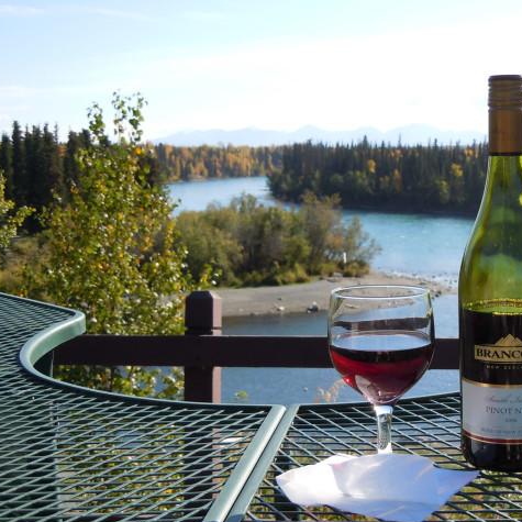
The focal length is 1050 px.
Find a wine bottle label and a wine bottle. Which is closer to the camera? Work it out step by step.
Wine bottle label: at (510, 376), depth ≈ 79.2 cm
Wine bottle: at (508, 307), depth ≈ 87.2 cm
Compare the depths: 79.2 < 87.2
Answer: wine bottle label
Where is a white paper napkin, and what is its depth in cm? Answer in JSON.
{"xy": [376, 485], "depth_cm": 76.3}
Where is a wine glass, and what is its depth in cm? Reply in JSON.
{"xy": [381, 343], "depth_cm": 83.7}
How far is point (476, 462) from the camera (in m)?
0.807
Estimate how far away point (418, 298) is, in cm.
84.6
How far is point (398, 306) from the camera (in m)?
0.841
